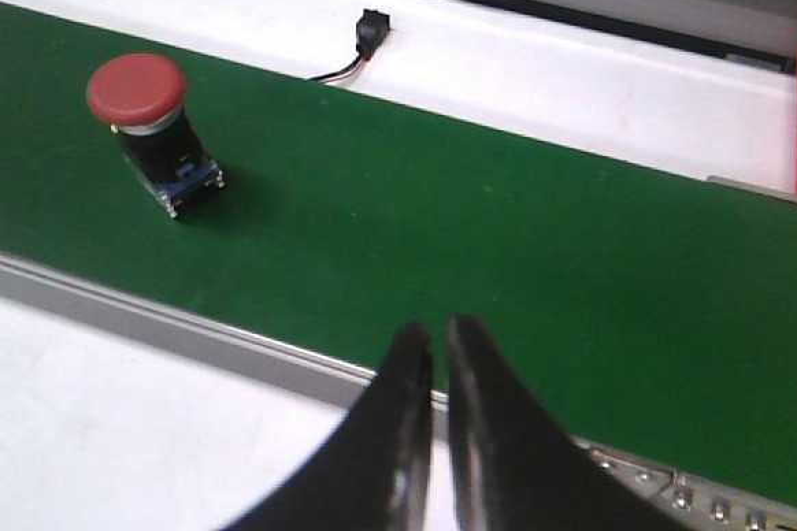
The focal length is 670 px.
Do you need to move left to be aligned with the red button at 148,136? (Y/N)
Y.
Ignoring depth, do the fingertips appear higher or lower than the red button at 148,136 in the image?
Lower.
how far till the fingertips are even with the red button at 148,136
~16.6 cm.
